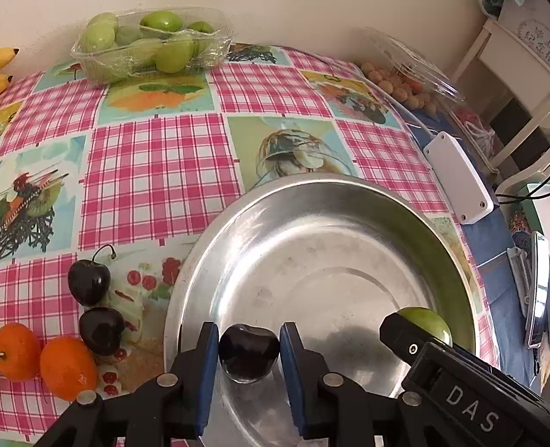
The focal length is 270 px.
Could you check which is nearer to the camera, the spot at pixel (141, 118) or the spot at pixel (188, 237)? spot at pixel (188, 237)
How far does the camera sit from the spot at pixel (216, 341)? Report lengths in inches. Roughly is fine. 4
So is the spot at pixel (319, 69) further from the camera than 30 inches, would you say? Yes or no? No
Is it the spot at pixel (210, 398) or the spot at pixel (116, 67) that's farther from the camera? spot at pixel (116, 67)
